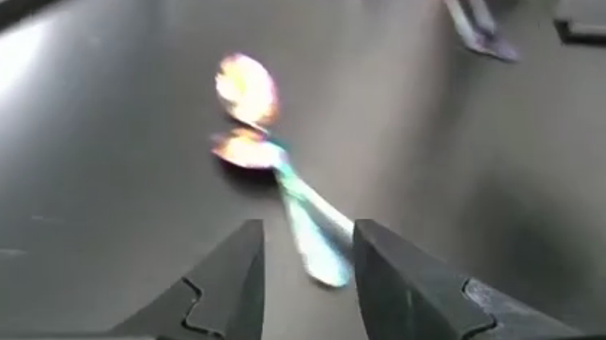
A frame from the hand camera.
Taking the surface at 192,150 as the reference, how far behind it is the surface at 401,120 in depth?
~43 mm
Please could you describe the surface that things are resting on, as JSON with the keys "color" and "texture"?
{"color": "dark grey", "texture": "smooth"}
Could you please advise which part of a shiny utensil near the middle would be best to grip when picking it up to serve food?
Its handle, not the bowl
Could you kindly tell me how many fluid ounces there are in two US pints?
32 fluid ounces
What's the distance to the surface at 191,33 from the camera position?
~379 mm
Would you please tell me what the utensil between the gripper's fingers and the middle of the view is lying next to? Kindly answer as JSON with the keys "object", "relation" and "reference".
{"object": "spoon", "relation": "next to", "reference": "another spoon"}
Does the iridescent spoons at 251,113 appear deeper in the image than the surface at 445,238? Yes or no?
yes
